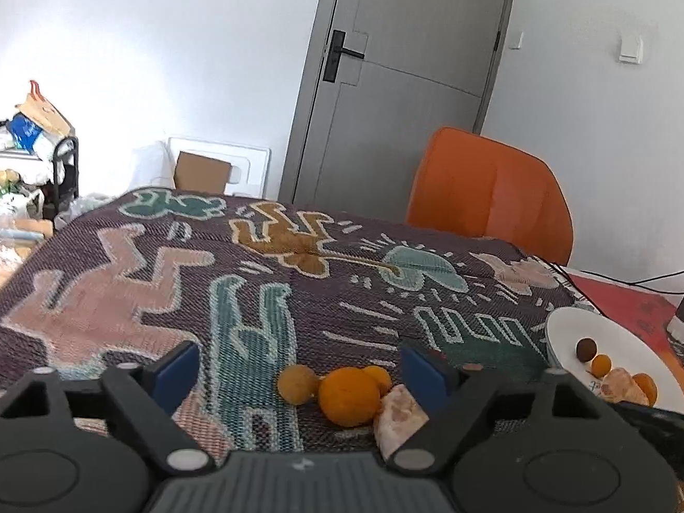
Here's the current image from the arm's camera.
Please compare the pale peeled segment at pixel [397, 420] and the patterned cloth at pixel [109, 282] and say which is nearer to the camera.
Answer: pale peeled segment
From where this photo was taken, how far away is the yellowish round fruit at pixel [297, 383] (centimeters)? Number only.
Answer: 23.1
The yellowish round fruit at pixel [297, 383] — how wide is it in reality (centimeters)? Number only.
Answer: 2.6
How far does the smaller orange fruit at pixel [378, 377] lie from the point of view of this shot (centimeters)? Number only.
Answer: 25.0
